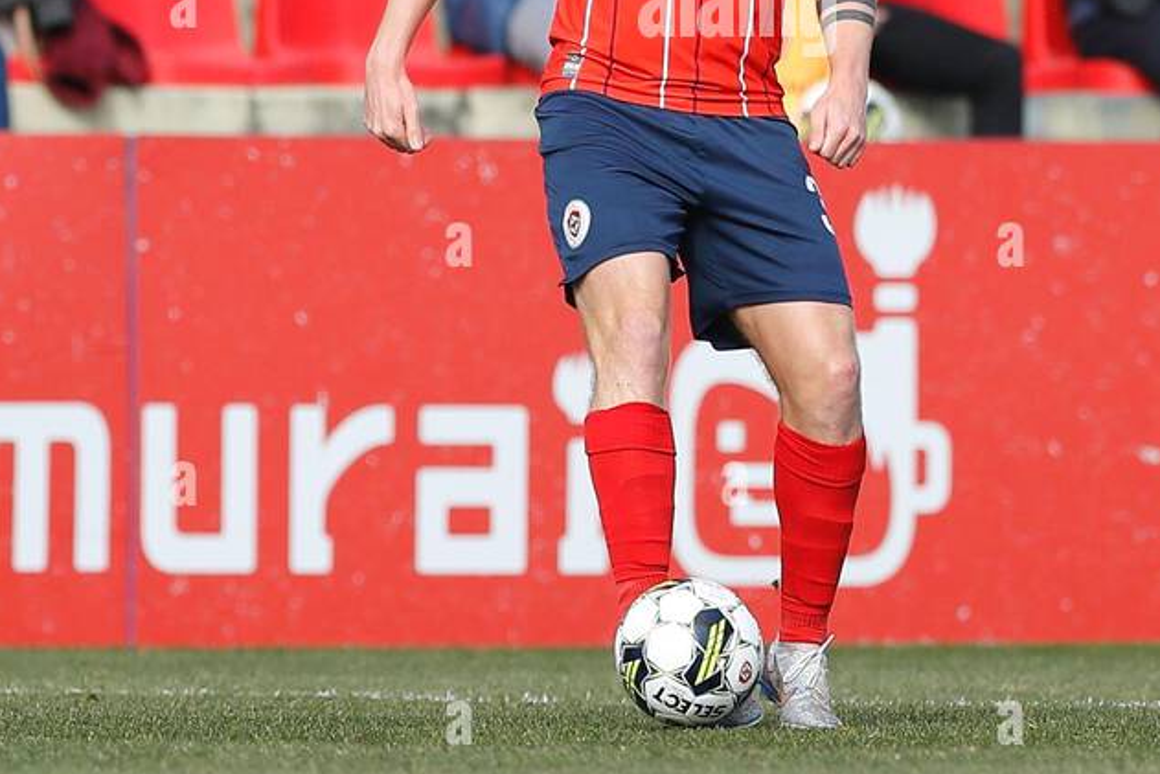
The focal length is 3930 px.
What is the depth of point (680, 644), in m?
6.438
